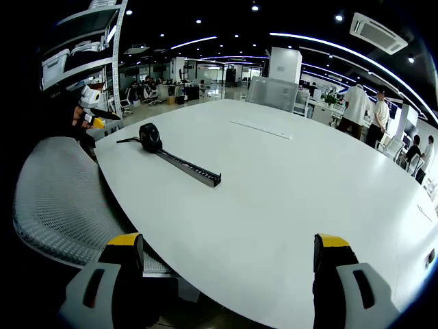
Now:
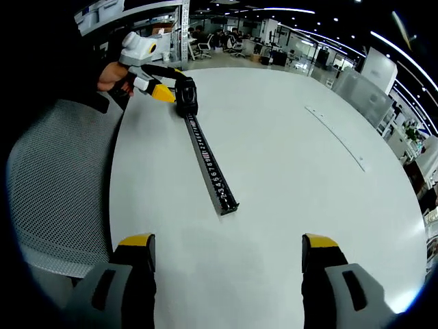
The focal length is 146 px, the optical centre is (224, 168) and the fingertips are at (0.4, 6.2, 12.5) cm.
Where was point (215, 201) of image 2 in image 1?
[206, 183]
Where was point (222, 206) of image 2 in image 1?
[213, 180]
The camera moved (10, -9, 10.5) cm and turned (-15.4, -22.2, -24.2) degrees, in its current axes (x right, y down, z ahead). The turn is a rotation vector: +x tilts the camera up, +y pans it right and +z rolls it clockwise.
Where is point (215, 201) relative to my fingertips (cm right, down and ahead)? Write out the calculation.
In image 1: (206, 183)
Lens distortion: small
Without the rotation = (206, 183) rotated by (15.4, 22.2, 24.2) degrees = (266, 147)
Shift in y = 147 - 201 = -54 px
Pixels from centre = 147 - 168 = -21 px
Depth = (focal length * move down - pixels from centre * move ahead) / shift = (146 * (-9) - (-21) * 10.5) / (-54) = (-1314 - (-220.5)) / (-54) = -1093.5 / (-54) = 20.2 cm
Right of the camera = (x - centre x) * depth / focal length = (215 - 224) * 20.2 / 146 = -1.2 cm
Down from the camera = (y - centre y) * depth / focal length = (201 - 168) * 20.2 / 146 = 4.6 cm
From the fingertips = (right, down, depth) - fingertips = (-1.2, 4.6, 20.2) - (0.4, 6.2, 12.5) = (-1.6, -1.6, 7.7) cm
Between the fingers? no
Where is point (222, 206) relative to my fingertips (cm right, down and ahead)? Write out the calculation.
In image 1: (213, 180)
Lens distortion: small
Without the rotation = (213, 180) rotated by (15.4, 22.2, 24.2) degrees = (274, 147)
Shift in y = 147 - 206 = -59 px
Pixels from centre = 147 - 168 = -21 px
Depth = (focal length * move down - pixels from centre * move ahead) / shift = (146 * (-9) - (-21) * 10.5) / (-59) = (-1314 - (-220.5)) / (-59) = -1093.5 / (-59) = 18.5 cm
Right of the camera: about -0.3 cm
Down from the camera: about 5.0 cm
From the fingertips = (right, down, depth) - fingertips = (-0.3, 5.0, 18.5) - (0.4, 6.2, 12.5) = (-0.7, -1.2, 6.0) cm
Between the fingers? no
